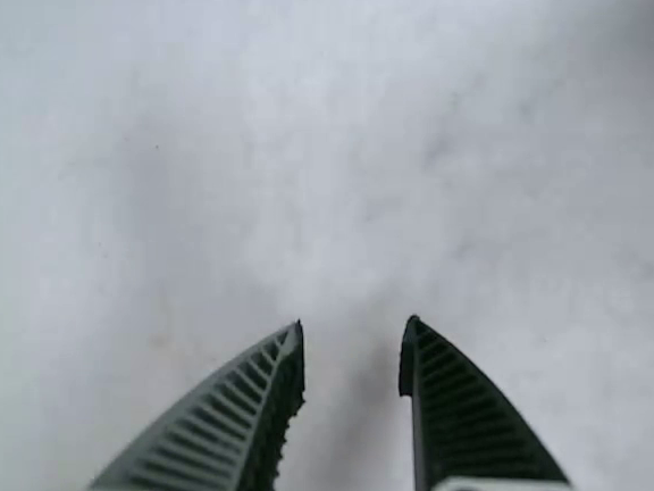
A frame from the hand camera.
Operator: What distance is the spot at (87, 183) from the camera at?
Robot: Somewhere near 17.6 cm.
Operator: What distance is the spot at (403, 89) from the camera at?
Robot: Somewhere near 15.2 cm.
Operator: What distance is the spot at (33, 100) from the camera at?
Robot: Somewhere near 19.0 cm.
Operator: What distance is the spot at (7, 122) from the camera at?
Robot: Somewhere near 19.1 cm.
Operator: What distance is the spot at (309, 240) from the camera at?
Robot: Somewhere near 15.1 cm.
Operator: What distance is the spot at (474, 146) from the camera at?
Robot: Somewhere near 14.3 cm.
